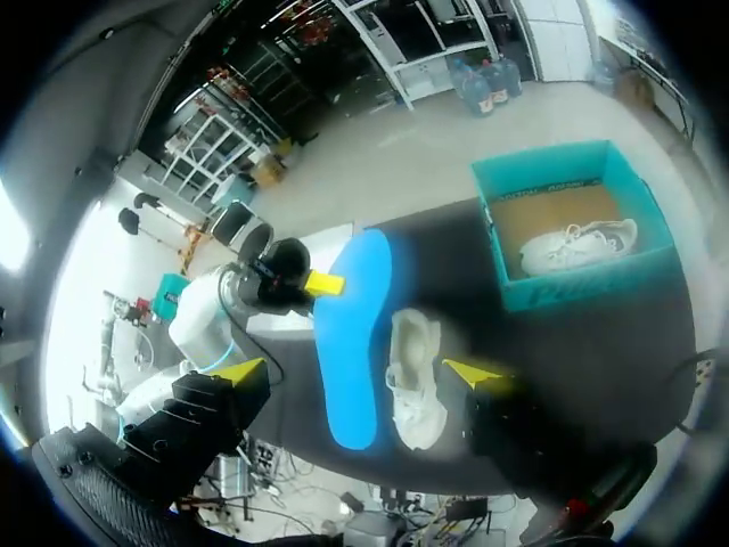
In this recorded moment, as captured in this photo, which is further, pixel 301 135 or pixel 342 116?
pixel 301 135

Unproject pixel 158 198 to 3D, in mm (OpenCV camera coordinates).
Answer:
(-3742, -1470, 3211)

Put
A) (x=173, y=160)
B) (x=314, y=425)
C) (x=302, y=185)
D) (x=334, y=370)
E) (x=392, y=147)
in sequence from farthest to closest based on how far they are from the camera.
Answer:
(x=173, y=160), (x=302, y=185), (x=392, y=147), (x=314, y=425), (x=334, y=370)

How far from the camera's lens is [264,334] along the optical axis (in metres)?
0.70

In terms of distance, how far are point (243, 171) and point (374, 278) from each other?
4.12m

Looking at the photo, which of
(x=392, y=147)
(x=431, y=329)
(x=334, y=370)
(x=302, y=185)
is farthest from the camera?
(x=302, y=185)

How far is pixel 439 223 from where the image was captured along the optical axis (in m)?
0.60

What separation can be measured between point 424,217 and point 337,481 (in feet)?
5.11

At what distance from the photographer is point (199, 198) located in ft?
12.71

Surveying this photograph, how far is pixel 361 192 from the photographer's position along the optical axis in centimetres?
202.7

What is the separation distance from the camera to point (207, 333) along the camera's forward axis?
1.104 feet

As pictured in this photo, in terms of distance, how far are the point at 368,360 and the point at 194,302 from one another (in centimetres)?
31.8

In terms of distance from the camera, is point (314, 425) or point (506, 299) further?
point (314, 425)

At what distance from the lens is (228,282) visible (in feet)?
1.13

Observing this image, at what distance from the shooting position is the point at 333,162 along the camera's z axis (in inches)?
98.84

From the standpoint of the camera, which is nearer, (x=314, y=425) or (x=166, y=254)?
(x=314, y=425)

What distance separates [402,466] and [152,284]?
4561mm

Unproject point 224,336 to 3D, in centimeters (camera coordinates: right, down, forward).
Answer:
(-23.1, 10.5, 36.6)

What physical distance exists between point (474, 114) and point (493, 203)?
1.91m

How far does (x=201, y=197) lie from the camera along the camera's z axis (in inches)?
153.05

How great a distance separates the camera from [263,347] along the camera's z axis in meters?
0.77

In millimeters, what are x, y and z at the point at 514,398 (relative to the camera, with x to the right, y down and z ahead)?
(54, 42, 62)

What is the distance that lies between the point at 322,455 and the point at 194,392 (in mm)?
609
